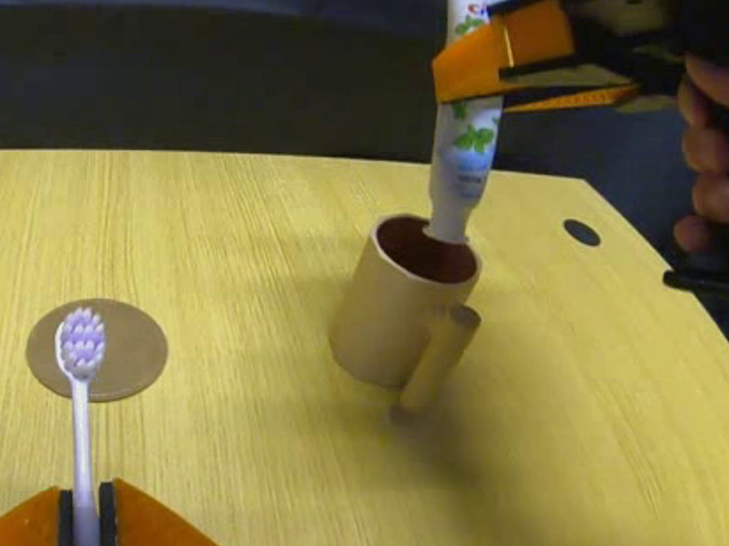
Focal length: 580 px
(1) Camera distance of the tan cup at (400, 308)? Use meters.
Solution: 0.339 m or so.
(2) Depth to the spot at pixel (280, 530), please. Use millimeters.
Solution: I'd estimate 262 mm.
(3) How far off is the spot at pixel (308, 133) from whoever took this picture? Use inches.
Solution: Somewhere near 24.6 in.
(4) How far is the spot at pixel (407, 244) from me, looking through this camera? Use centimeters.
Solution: It's 37.0 cm away.
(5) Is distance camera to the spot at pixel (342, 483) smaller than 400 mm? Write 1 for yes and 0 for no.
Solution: 1
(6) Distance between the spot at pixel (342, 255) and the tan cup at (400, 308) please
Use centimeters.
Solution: Estimated: 16.0 cm.
